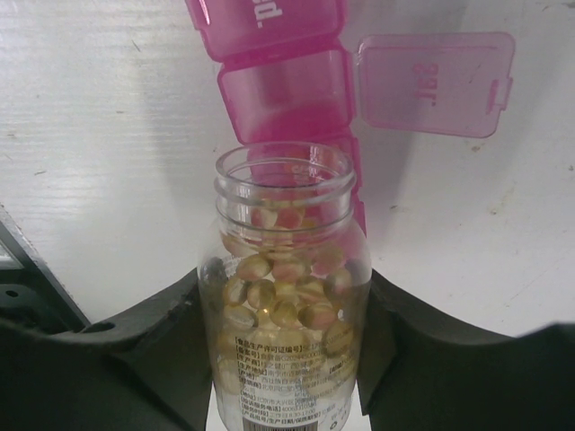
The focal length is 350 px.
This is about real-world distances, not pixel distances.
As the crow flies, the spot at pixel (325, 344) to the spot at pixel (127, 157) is 11.0cm.
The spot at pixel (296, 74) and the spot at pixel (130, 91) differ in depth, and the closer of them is the spot at pixel (296, 74).
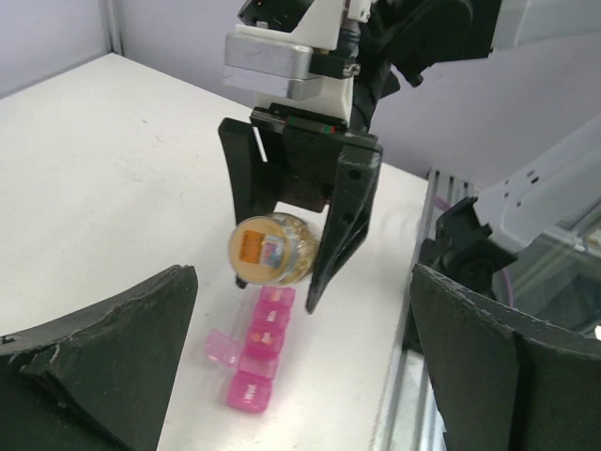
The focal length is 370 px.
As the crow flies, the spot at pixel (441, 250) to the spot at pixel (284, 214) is 26.3cm.
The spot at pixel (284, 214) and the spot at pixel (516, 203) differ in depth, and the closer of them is the spot at pixel (284, 214).
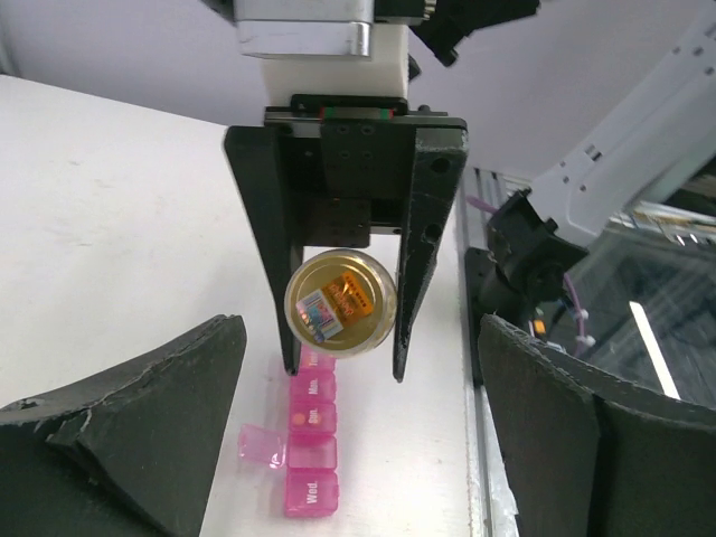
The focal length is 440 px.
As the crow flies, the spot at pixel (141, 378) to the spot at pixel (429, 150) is 13.0cm.
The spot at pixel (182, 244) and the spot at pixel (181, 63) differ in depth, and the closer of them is the spot at pixel (182, 244).
